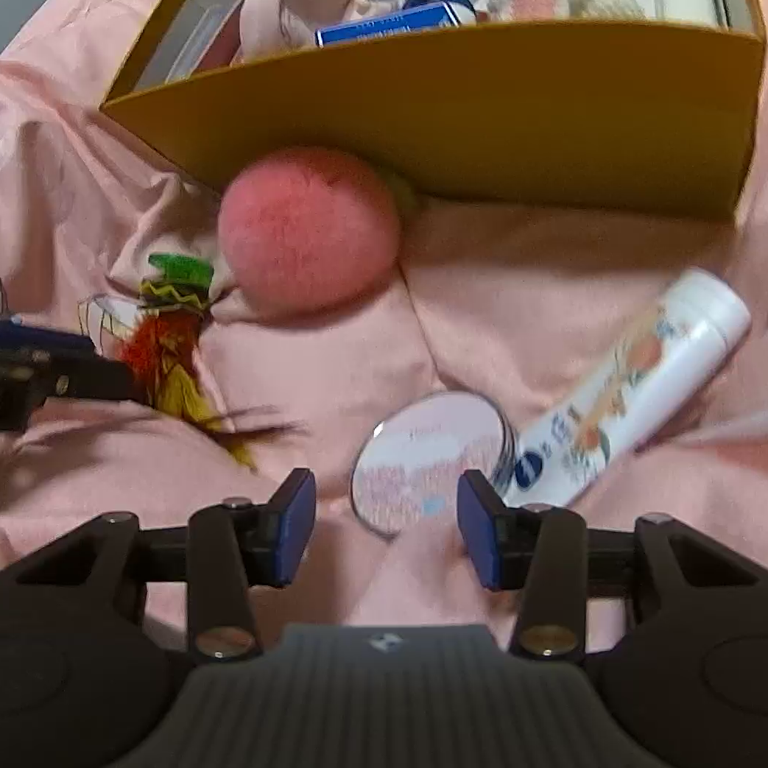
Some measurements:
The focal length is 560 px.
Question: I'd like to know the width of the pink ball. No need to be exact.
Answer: 80 mm.

